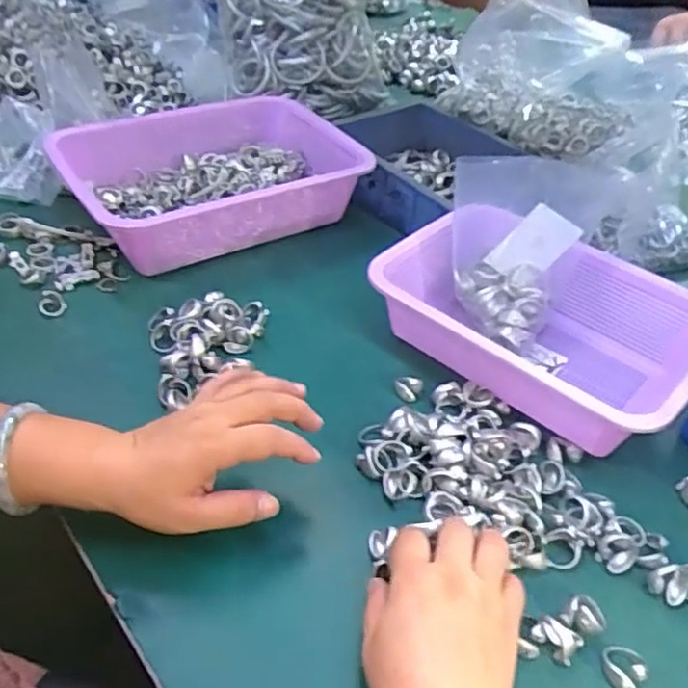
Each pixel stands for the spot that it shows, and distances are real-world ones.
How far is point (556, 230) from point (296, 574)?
0.357 m

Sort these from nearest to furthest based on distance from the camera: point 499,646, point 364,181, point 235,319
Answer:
point 499,646 → point 235,319 → point 364,181

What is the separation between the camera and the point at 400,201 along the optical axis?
72.1 cm

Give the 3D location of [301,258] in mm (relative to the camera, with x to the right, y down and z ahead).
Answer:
(-46, -92, 704)

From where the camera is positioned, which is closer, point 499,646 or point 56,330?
point 499,646

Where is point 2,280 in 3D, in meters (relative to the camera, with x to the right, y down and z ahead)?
(-0.325, -0.060, 0.619)

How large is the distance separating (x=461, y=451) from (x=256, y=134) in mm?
496

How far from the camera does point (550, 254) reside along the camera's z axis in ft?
1.911

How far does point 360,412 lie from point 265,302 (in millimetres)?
156

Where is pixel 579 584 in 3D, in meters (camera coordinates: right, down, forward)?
(0.156, 0.159, 0.429)

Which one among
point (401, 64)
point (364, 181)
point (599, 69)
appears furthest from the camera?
point (401, 64)

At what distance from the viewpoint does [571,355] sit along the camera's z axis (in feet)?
1.964

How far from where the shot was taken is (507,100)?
0.840 metres

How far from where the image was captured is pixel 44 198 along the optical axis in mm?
718

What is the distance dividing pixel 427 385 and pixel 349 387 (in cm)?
6.6

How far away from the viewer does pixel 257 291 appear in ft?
2.078

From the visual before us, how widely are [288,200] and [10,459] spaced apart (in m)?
0.414

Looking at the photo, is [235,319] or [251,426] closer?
[251,426]

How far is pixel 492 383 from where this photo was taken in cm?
54.2

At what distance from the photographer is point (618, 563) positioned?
0.437 meters

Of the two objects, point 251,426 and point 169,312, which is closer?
point 251,426

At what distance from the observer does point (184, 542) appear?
0.433 metres

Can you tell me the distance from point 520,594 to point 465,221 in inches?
14.91
